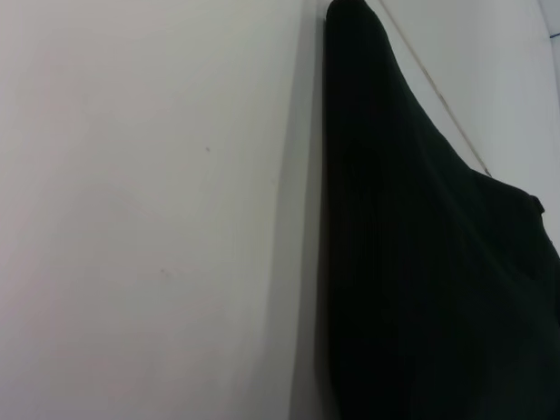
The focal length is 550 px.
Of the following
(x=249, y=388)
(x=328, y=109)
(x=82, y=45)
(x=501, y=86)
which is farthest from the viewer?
(x=501, y=86)

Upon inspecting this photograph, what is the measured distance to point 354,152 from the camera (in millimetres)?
236

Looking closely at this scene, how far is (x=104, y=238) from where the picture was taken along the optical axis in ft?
0.46

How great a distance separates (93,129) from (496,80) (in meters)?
0.53

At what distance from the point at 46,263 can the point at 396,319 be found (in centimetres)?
13.0

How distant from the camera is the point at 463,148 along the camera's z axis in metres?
0.44

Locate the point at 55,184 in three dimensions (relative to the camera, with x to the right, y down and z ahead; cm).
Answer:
(-5.3, -0.6, 13.2)

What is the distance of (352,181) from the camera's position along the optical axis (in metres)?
0.23

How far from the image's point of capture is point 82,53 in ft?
0.48

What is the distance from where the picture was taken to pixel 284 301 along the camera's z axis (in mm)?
201

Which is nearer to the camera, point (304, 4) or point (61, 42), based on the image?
point (61, 42)

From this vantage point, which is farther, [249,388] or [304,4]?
[304,4]

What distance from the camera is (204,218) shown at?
17.3 centimetres

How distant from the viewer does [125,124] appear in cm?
15.3

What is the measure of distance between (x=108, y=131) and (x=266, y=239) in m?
0.07

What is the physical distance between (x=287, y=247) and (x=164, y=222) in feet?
0.20

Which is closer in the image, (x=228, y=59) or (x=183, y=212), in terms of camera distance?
(x=183, y=212)

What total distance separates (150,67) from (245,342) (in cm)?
9.0

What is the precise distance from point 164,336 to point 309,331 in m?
0.07

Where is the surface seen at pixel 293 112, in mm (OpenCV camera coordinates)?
(6, -41, 231)

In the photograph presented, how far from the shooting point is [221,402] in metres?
0.17

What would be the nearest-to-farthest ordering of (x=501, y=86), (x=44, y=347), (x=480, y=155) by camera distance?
(x=44, y=347), (x=480, y=155), (x=501, y=86)

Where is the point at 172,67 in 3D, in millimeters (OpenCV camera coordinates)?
(-34, -45, 174)
